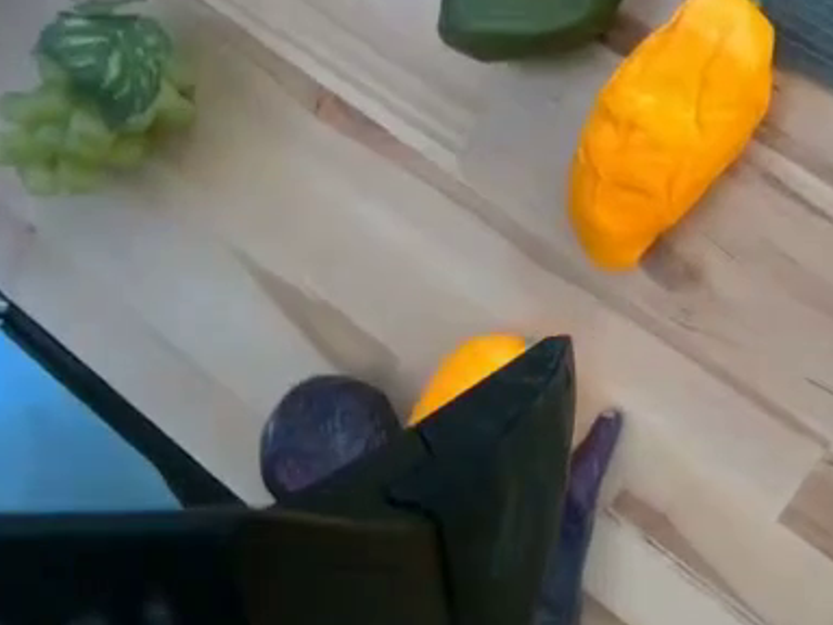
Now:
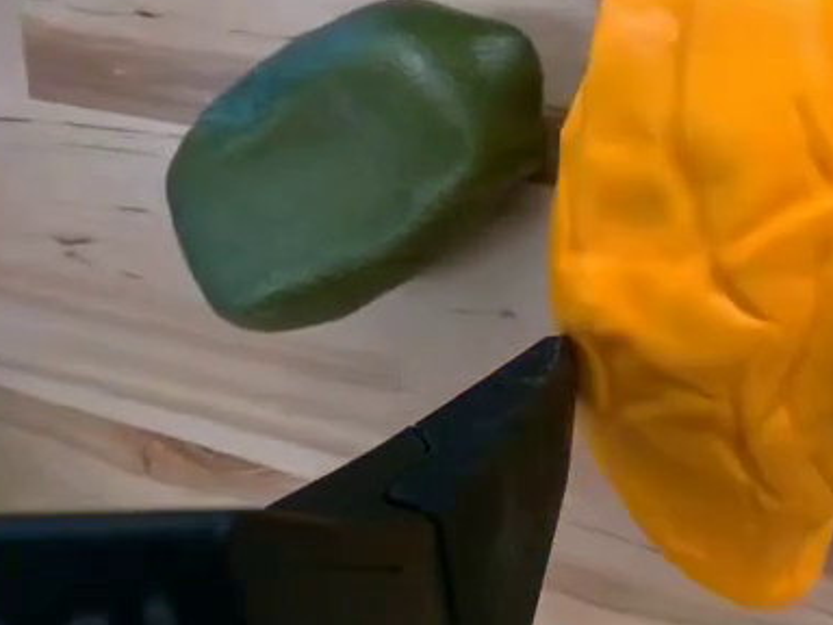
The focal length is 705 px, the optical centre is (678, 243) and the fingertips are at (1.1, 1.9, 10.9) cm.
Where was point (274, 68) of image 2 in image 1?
out of view
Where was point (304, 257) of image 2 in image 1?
[500, 20]
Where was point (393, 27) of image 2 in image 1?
out of view
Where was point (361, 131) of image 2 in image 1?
out of view
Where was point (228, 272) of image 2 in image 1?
[461, 12]
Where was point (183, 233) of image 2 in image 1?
out of view
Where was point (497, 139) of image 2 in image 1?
[597, 11]
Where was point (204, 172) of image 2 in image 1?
out of view
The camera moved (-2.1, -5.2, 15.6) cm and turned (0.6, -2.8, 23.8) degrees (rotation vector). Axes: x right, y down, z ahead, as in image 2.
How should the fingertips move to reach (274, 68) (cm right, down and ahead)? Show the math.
In image 1: out of view, so can't triangulate
Depth ≈ 11.6 cm
Right of the camera = (x − centre x) × depth / focal length = (274 − 678) × 11.6 / 705 = -6.6 cm
Down from the camera = (y − centre y) × depth / focal length = (68 − 243) × 11.6 / 705 = -2.9 cm
From the fingertips = (right, down, depth) − fingertips = (-6.6, -2.9, 11.6) − (1.1, 1.9, 10.9) = (-7.7, -4.8, 0.7) cm
Between the fingers? no
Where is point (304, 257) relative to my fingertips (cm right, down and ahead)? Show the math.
In image 1: (500, 20)
Lens distortion: small
Corrected for the turn = (500, 20) rotated by (-0.6, 2.8, -23.8) degrees = (464, 113)
Parallax in x = 464 − 304 = 160 px
Pixels from centre = 464 − 678 = -214 px
Depth = (focal length × move right − pixels from centre × move ahead) / parallax = (705 × (-2.1) − (-214) × 15.6) / 160 = (-1480.5 − (-3338.4)) / 160 = 1857.9 / 160 = 11.6 cm
Right of the camera = (x − centre x) × depth / focal length = (304 − 678) × 11.6 / 705 = -6.2 cm
Down from the camera = (y − centre y) × depth / focal length = (257 − 243) × 11.6 / 705 = 0.2 cm
From the fingertips = (right, down, depth) − fingertips = (-6.2, 0.2, 11.6) − (1.1, 1.9, 10.9) = (-7.3, -1.7, 0.7) cm
Between the fingers? no
